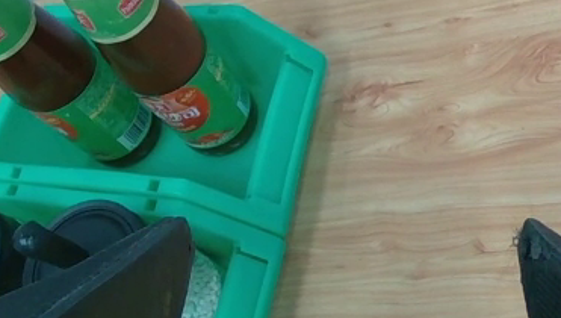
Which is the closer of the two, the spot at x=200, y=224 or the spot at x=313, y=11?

the spot at x=200, y=224

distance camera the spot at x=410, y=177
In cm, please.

39.3 centimetres

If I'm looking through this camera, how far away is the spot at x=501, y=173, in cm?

37.5 centimetres

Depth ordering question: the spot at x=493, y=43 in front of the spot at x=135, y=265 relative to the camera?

no

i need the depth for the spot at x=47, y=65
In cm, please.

37.1 centimetres

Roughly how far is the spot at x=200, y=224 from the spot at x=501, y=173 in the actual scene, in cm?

17.6 centimetres

